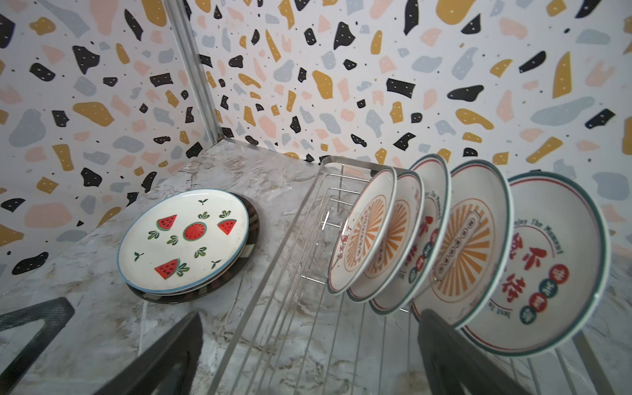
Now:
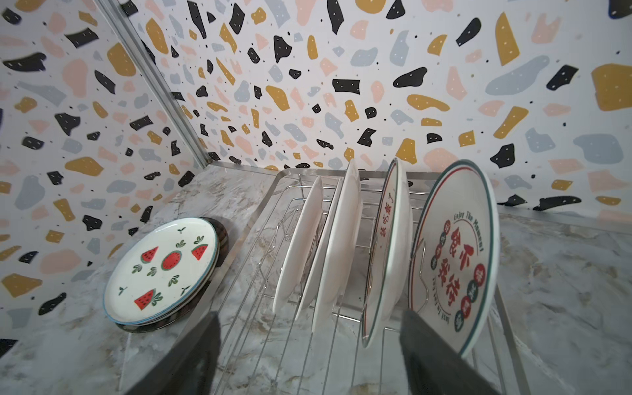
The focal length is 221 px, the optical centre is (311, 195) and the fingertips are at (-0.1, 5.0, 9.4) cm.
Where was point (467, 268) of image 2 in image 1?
[537, 268]
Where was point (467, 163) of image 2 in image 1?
[544, 175]
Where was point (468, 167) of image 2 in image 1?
[546, 179]
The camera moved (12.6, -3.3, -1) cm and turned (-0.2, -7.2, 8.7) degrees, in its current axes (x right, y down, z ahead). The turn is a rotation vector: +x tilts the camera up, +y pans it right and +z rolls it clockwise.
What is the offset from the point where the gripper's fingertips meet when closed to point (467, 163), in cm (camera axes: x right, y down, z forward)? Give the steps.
In image 1: (544, 175)
Lens distortion: small
Corrected for the turn = (544, 175) rotated by (0.2, 7.2, -8.7) degrees = (605, 128)
Shift in x = 605 - 467 = 138 px
Pixels from centre = 605 - 311 = 294 px
Depth = (focal length × move right - pixels from centre × move ahead) / shift = (221 × 12.6 - 294 × (-1)) / 138 = (2784.6 - (-294)) / 138 = 3078.6 / 138 = 22.3 cm
Right of the camera = (x - centre x) × depth / focal length = (467 - 311) × 22.3 / 221 = 15.7 cm
Down from the camera = (y - centre y) × depth / focal length = (163 - 195) × 22.3 / 221 = -3.2 cm
From the fingertips = (right, down, depth) - fingertips = (15.7, -3.2, 22.3) - (-0.1, 5.0, 9.4) = (15.8, -8.2, 12.9) cm
Between the fingers? no
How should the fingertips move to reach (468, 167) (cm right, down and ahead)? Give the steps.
In image 1: (546, 179)
Lens distortion: small
Corrected for the turn = (546, 179) rotated by (0.2, 7.2, -8.7) degrees = (608, 132)
Shift in x = 608 - 468 = 140 px
Pixels from centre = 608 - 311 = 297 px
Depth = (focal length × move right - pixels from centre × move ahead) / shift = (221 × 12.6 - 297 × (-1)) / 140 = (2784.6 - (-297)) / 140 = 3081.6 / 140 = 22.0 cm
Right of the camera ≈ 15.7 cm
Down from the camera ≈ -2.6 cm
From the fingertips = (right, down, depth) - fingertips = (15.7, -2.6, 22.0) - (-0.1, 5.0, 9.4) = (15.8, -7.6, 12.6) cm
Between the fingers? no
